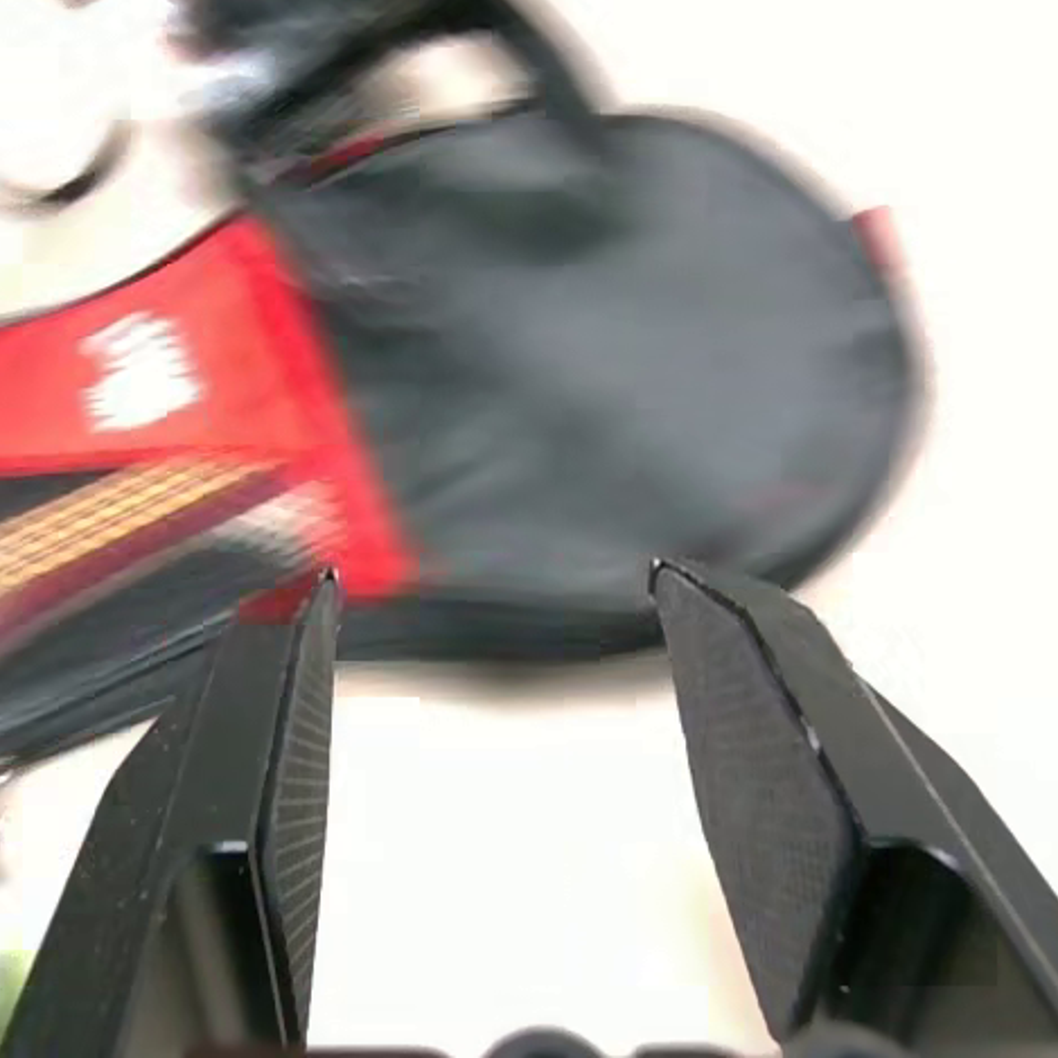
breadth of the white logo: 2.5 centimeters
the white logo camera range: 22.0 centimeters
